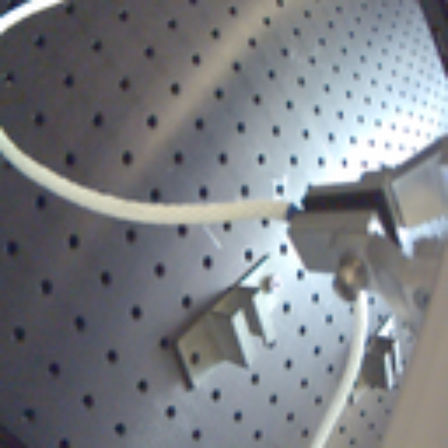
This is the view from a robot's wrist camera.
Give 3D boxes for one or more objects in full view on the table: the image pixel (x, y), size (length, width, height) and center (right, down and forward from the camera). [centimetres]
- gray metal bracket: [229, 330], [8.6, 3.0, 2.8], [1.2, 4.9, 23.7] cm

